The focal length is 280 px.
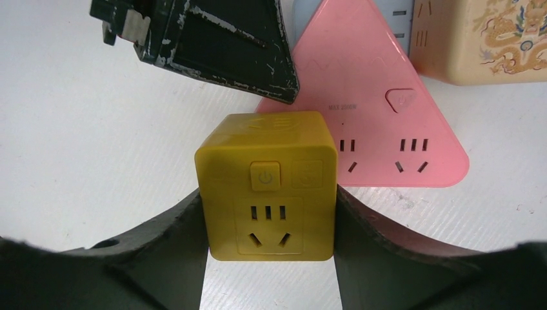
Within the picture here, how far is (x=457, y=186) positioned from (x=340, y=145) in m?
0.104

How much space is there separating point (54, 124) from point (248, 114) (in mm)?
207

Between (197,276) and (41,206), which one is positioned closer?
(197,276)

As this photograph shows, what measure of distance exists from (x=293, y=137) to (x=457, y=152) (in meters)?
0.120

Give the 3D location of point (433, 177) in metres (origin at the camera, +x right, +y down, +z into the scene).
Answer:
(0.103, 0.013, 0.178)

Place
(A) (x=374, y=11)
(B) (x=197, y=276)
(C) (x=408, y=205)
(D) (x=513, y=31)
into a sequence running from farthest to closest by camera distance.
(C) (x=408, y=205), (A) (x=374, y=11), (D) (x=513, y=31), (B) (x=197, y=276)

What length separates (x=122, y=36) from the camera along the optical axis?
0.332ft

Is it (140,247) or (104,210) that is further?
(104,210)

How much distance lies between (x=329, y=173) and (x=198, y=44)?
0.263 ft

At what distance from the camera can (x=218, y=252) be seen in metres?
0.128

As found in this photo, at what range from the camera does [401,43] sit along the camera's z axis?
0.614 feet

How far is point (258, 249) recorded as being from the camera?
0.414 feet

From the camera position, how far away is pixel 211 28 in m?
0.124

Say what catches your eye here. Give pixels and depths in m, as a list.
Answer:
- pink triangular socket (380, 129): 0.174 m
- yellow cube plug (268, 187): 0.113 m

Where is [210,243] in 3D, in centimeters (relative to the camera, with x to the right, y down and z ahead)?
(-2.9, 3.9, 12.7)

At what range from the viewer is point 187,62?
0.123 metres

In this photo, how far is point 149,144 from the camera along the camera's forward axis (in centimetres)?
24.1

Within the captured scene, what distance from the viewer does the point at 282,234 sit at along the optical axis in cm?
12.3
